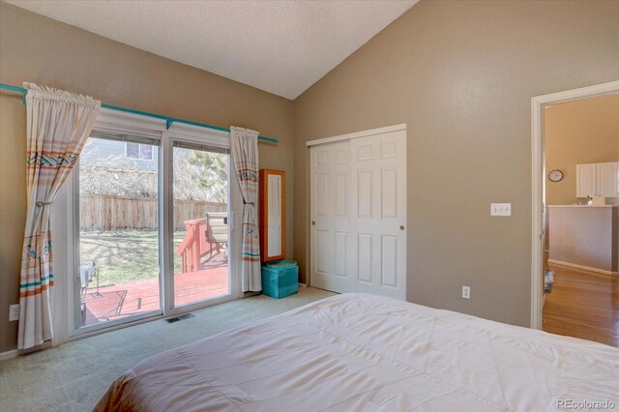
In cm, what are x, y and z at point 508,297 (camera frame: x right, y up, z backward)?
(184, -85, -277)

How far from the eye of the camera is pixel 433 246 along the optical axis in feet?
10.6

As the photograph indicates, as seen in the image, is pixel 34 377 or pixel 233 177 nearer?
pixel 34 377

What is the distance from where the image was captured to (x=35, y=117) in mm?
2369

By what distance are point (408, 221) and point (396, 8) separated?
2.37 m

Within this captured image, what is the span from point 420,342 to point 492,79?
2.70m

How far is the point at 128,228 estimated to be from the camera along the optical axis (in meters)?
3.02

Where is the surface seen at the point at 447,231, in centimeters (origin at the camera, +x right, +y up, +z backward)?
(144, -27, -314)

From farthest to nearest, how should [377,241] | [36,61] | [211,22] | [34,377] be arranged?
[377,241], [211,22], [36,61], [34,377]

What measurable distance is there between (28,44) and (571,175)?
9009 mm

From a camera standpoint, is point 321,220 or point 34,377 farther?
point 321,220

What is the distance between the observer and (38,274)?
238cm

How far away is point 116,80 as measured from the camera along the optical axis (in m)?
2.86

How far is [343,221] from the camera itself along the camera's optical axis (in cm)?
407

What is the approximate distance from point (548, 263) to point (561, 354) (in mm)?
6332

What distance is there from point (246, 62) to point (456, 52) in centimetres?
231

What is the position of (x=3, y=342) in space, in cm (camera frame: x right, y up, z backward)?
(-238, -106, -233)

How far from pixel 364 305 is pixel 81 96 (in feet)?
9.42

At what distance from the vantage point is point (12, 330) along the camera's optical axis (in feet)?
7.79

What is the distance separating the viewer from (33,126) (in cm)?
237

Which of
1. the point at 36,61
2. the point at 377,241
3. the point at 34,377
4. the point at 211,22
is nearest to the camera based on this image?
the point at 34,377

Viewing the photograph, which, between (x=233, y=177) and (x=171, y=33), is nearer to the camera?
(x=171, y=33)

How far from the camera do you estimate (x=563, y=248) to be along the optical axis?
600 centimetres
